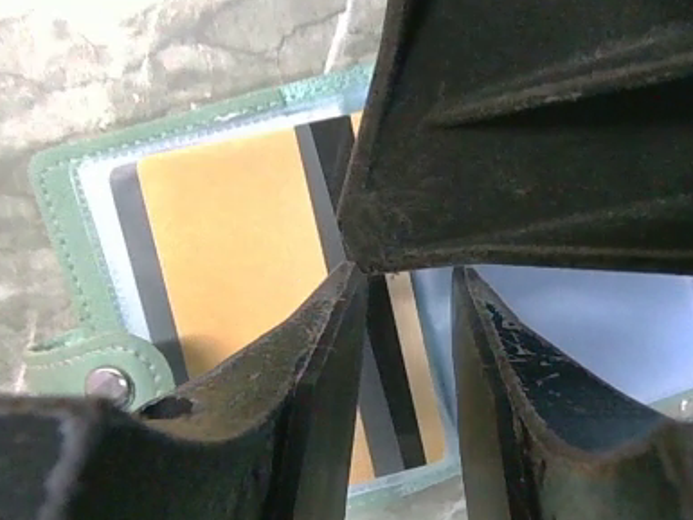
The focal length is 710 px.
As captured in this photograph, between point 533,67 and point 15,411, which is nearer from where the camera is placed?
point 15,411

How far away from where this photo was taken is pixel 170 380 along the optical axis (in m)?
0.146

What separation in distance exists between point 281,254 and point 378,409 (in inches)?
1.71

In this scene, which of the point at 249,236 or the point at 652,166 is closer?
the point at 652,166

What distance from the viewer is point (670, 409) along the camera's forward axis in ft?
0.598

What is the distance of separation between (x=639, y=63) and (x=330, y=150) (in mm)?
91

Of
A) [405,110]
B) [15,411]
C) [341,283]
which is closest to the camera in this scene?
[15,411]

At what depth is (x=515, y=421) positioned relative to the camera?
0.246ft

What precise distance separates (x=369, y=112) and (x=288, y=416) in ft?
0.185

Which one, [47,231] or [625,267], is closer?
[625,267]

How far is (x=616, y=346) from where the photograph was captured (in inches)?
6.77

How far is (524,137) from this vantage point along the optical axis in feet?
0.327

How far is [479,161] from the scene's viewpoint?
107 millimetres

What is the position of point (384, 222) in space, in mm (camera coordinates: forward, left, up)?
(128, -7, 7)

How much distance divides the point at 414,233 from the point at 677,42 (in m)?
0.059

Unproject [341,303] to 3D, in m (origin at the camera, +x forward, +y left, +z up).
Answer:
(0.121, 0.001, -0.007)

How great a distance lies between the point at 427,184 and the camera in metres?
0.117

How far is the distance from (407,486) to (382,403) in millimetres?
26

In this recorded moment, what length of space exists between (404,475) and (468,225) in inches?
3.29

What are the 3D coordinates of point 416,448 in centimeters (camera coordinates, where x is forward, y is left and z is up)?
(17.3, -1.7, -4.5)

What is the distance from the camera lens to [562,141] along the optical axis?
9.5 centimetres

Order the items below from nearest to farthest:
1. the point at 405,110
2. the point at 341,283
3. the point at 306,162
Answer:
the point at 405,110 → the point at 341,283 → the point at 306,162

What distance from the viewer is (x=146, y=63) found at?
6.41 inches
